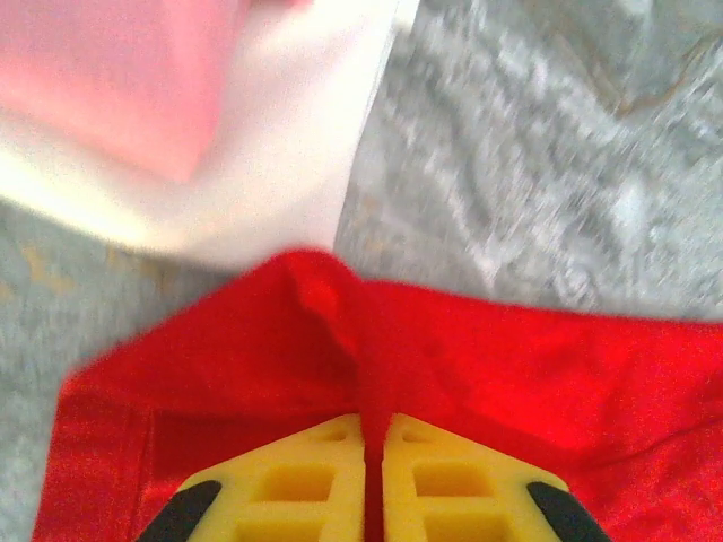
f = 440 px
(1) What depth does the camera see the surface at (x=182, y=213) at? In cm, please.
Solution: About 8.6 cm
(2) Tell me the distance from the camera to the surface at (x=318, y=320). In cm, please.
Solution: About 10.3 cm
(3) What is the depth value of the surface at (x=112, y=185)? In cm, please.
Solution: About 7.9 cm
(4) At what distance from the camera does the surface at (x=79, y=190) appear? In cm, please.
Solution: About 7.8 cm
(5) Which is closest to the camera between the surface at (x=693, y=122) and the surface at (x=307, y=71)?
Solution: The surface at (x=307, y=71)
